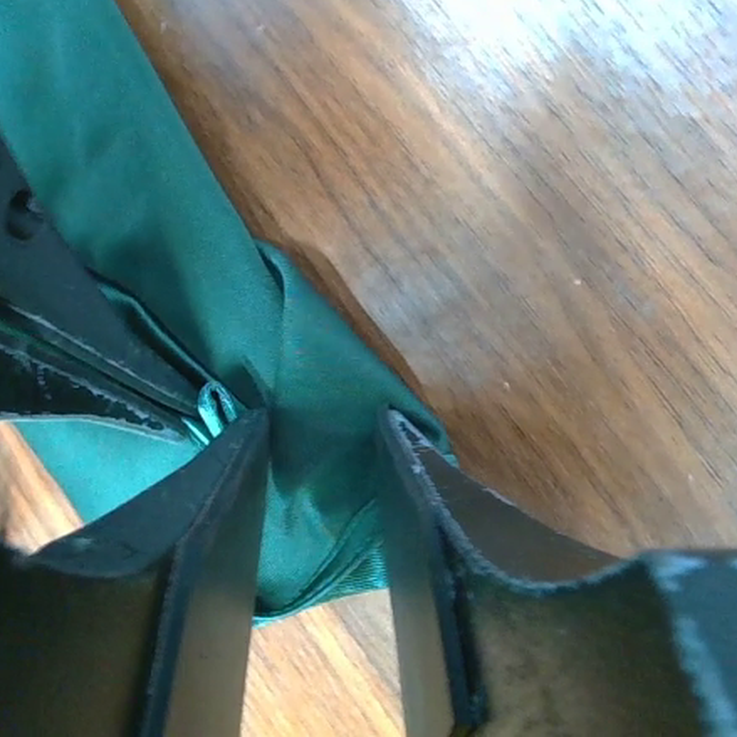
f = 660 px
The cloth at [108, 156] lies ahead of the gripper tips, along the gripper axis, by 0.065 metres.
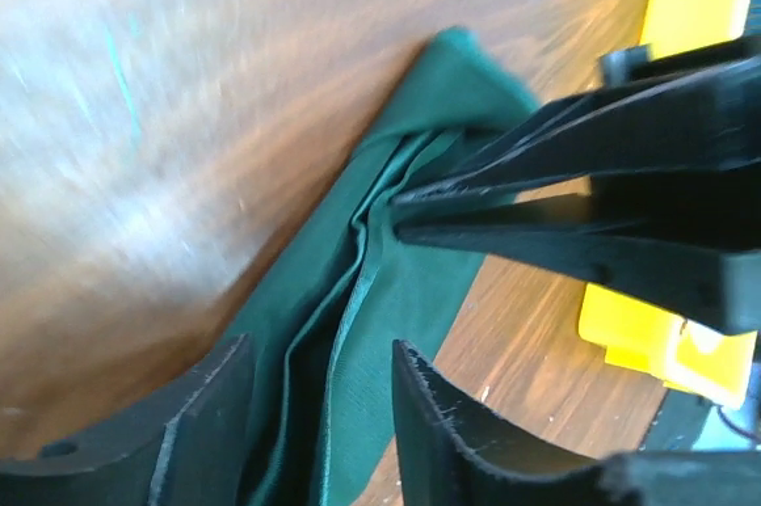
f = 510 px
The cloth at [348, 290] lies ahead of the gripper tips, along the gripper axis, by 0.037 metres.
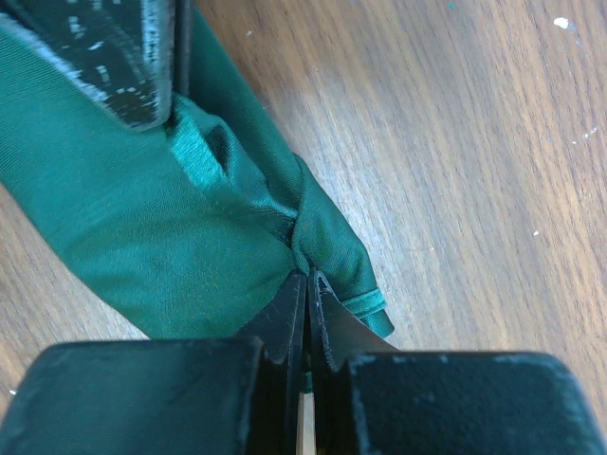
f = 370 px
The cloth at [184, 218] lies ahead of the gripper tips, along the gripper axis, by 0.007 metres.
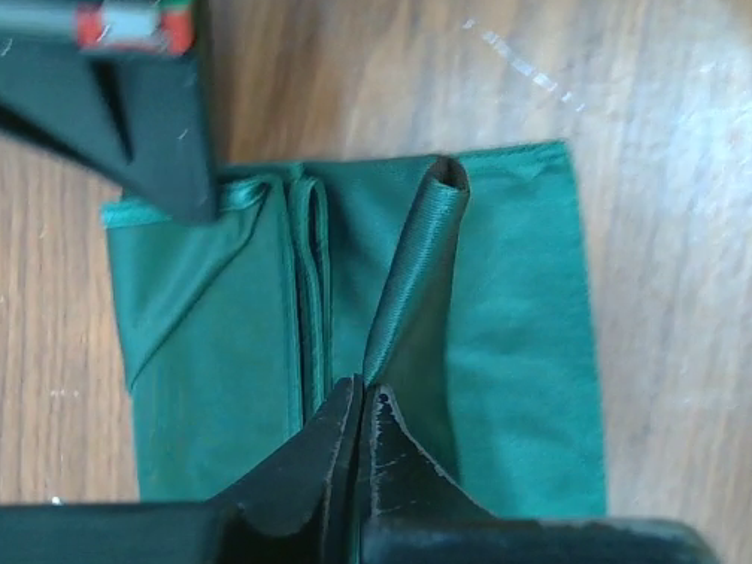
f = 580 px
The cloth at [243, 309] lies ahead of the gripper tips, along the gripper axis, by 0.050 metres.
